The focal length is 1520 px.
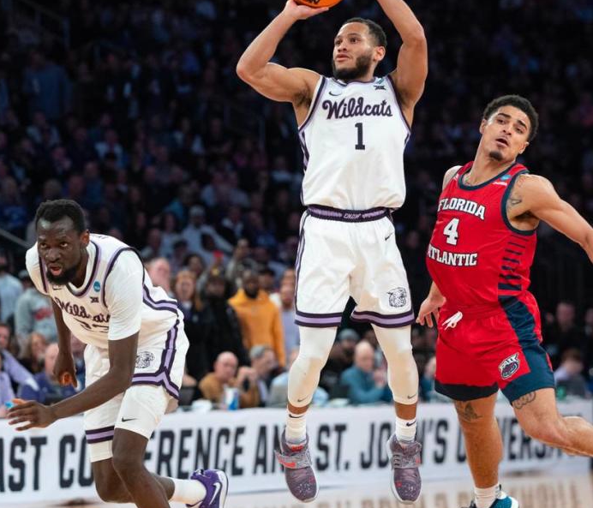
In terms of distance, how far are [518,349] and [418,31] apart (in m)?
1.84

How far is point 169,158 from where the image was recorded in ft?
66.5

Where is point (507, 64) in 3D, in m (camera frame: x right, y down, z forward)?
(3.53, -3.17, 25.37)

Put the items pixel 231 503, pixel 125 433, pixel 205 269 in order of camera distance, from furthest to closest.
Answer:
pixel 205 269 > pixel 231 503 > pixel 125 433

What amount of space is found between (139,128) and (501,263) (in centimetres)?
1252

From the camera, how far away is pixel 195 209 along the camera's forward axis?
18667 mm

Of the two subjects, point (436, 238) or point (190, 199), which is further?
point (190, 199)

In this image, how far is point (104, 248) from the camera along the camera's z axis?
7.77m

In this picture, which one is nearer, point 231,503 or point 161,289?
point 161,289

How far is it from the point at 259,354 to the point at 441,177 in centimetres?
747

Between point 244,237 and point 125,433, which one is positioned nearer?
point 125,433

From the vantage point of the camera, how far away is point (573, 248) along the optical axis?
22.6 meters

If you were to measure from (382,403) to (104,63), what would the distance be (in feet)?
22.9

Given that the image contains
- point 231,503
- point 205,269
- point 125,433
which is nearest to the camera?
point 125,433

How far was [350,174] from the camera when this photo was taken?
27.6 feet

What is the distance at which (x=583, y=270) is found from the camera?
22281 millimetres

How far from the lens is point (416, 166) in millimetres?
22721

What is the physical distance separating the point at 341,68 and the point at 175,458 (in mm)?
6656

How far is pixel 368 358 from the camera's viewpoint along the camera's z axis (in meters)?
16.4

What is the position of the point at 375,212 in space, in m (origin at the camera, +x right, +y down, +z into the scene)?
(0.44, -0.23, 8.48)

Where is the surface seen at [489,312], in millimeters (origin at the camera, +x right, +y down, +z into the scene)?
(1060, 320, 8311)

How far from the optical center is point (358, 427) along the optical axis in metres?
15.9

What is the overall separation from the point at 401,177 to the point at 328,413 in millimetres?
7297
